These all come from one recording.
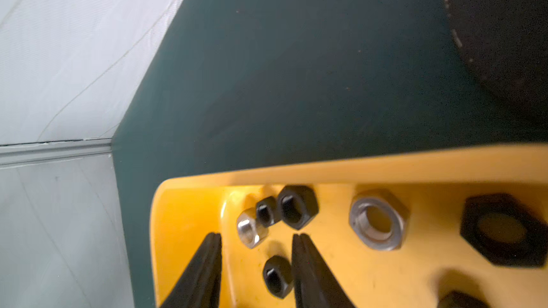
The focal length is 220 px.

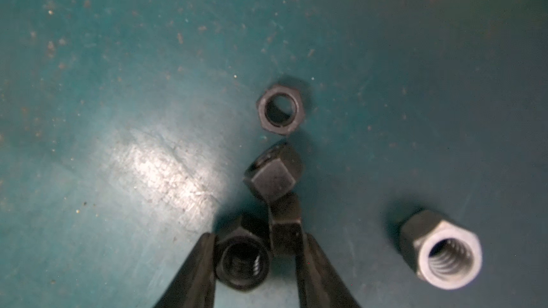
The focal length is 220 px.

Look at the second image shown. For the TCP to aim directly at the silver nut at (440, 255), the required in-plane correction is 8 cm to the right and 0 cm down.
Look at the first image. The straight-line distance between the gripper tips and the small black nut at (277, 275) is 7 cm.
